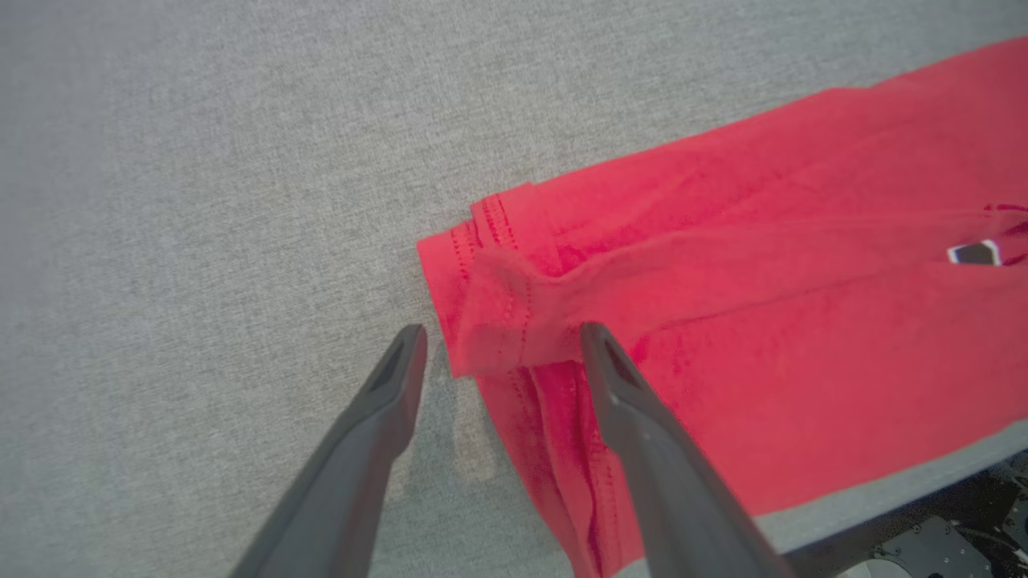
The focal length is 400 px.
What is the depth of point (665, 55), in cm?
15.1
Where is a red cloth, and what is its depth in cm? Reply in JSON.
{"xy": [758, 275], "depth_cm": 12.4}
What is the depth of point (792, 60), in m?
0.152
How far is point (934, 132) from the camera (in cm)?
13.6
